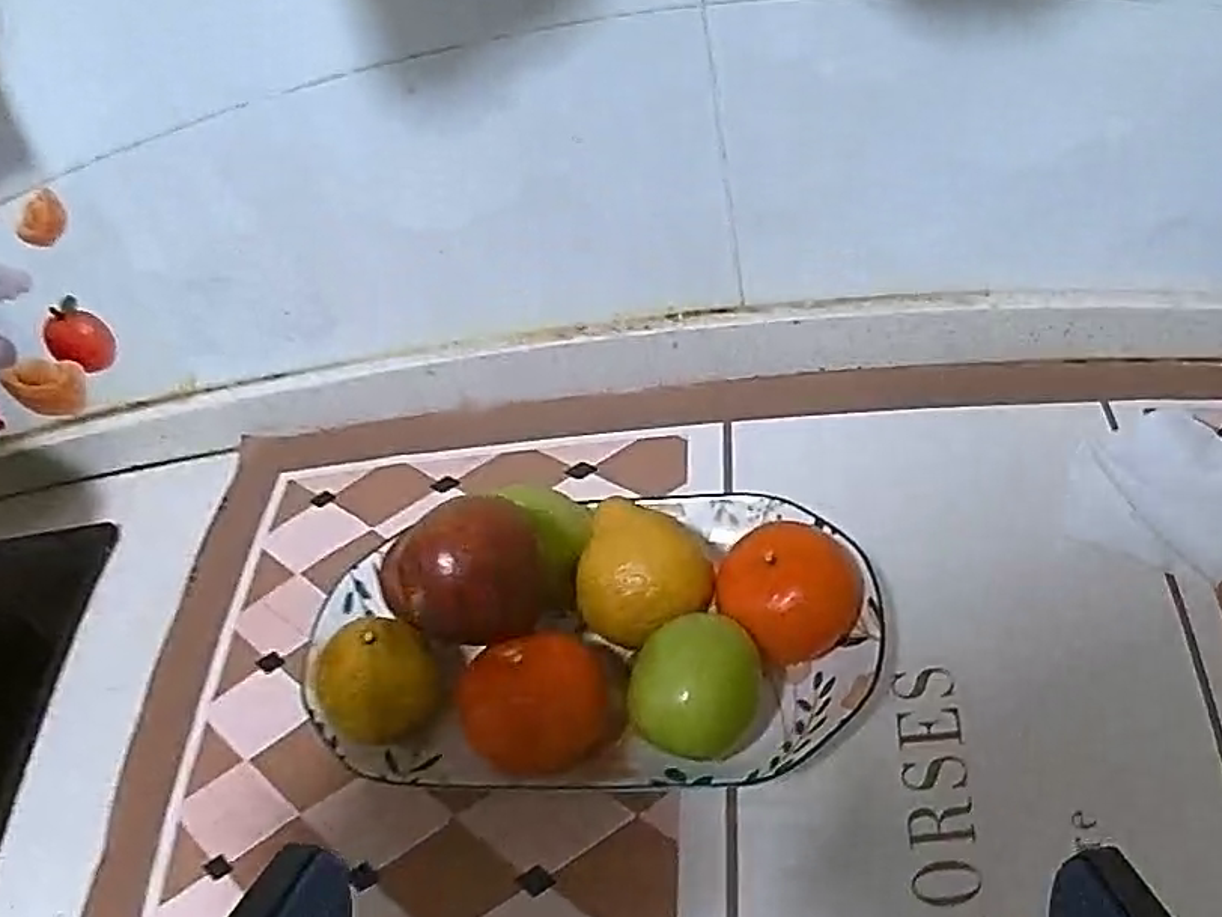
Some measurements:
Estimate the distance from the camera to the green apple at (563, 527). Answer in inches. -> 16.9 in.
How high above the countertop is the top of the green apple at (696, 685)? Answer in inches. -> 2.5 in.
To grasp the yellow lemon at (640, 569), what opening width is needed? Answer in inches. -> 2.3 in.
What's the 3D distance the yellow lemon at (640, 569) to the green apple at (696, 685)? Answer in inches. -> 2.4 in.
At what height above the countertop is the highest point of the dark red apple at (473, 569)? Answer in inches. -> 4.1 in.
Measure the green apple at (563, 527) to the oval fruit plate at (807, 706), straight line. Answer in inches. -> 5.5 in.
